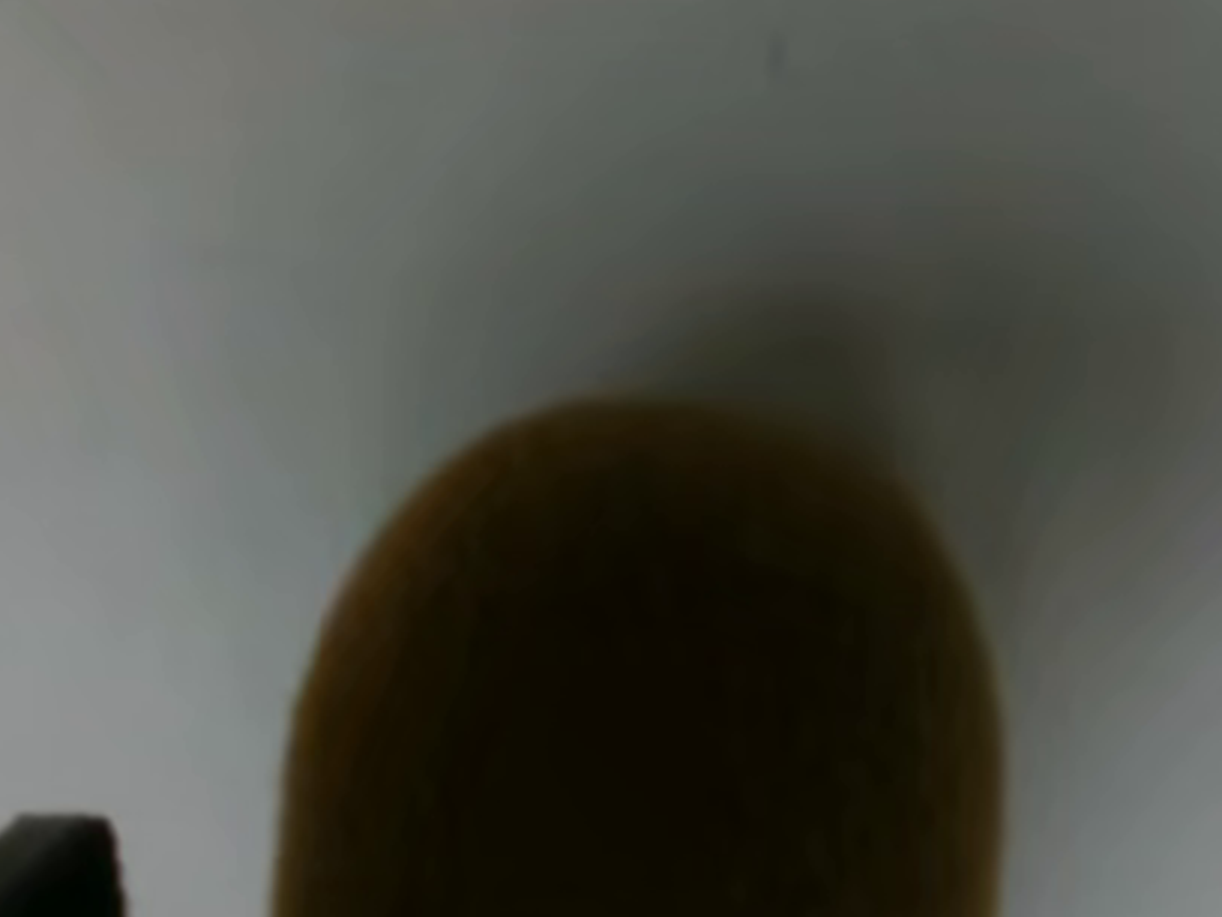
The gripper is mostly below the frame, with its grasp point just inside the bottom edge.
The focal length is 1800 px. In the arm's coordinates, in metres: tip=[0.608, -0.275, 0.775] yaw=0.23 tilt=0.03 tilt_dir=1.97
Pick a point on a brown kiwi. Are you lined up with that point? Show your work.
Brown kiwi: at (639, 843)
Where the gripper would land: (764, 844)
Gap right in the image ≈ -0.009 m
Gap up in the image ≈ 0.000 m
Image right, in the arm's axes = (cos(yaw), sin(yaw)) = (cos(0.23), sin(0.23)) = (0.974, 0.228)
Image up, in the arm's axes = (-sin(yaw), cos(yaw)) = (-0.228, 0.974)
Move = gap right × image right + gap up × image up = -0.009 × (0.974, 0.228) + 0.000 × (-0.228, 0.974) = (-0.009, -0.002) m
New position = tip + move = (0.608, -0.275) + (-0.009, -0.002) = (0.599, -0.277) m
Distance to move = √((-0.009)² + (-0.002)²) = 0.009 m
Lined up (within 0.02 m)? 0.009 < 0.02, so yes
